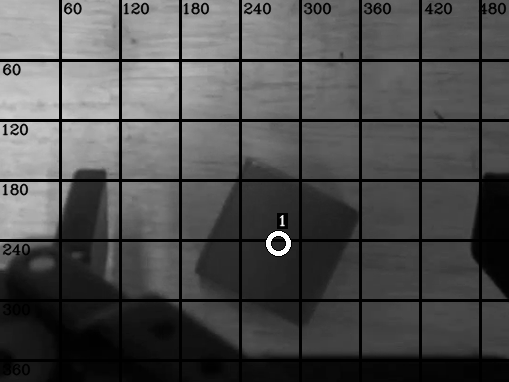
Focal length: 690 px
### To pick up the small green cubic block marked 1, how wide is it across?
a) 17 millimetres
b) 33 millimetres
b) 33 millimetres

